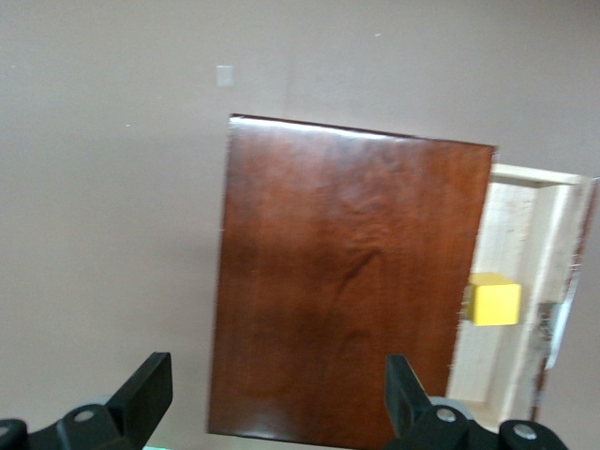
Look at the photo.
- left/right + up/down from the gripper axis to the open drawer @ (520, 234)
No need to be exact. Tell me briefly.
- Move 282 millimeters to the right and 30 millimeters up.
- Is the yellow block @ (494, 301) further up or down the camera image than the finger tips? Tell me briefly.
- The yellow block @ (494, 301) is further up in the camera image.
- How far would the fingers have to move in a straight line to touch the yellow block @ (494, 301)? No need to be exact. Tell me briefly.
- 339 millimeters away.
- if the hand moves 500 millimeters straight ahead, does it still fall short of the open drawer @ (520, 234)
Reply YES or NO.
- NO
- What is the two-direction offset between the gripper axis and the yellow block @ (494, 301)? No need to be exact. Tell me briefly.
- Move 229 millimeters to the right and 42 millimeters down.
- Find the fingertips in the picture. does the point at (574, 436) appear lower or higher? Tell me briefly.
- The point at (574, 436) is lower in the picture.
